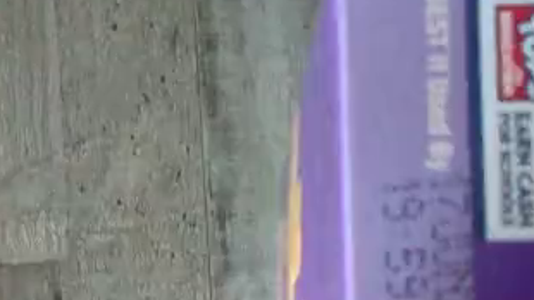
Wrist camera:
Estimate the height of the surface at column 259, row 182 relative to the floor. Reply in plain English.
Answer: It's 0.0 inches up.
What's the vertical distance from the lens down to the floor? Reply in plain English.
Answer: The camera is at 16.5 inches.
